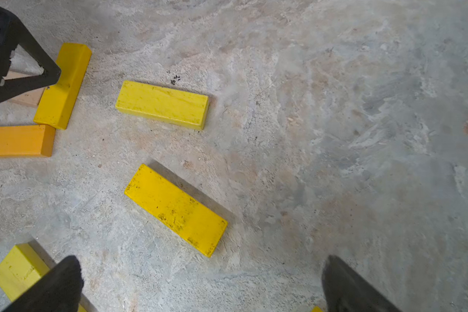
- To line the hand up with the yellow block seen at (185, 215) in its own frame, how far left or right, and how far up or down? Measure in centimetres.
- In the gripper frame, pointing the fingers straight at the yellow block seen at (185, 215) calls for a shift of 1.2 cm left and 6.9 cm down.
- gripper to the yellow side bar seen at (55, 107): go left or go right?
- Confirmed: left.
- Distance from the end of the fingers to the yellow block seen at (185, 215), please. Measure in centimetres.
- Around 11.6 cm to the yellow block seen at (185, 215).
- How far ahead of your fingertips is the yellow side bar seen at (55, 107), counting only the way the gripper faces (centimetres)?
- It's 18.0 cm.
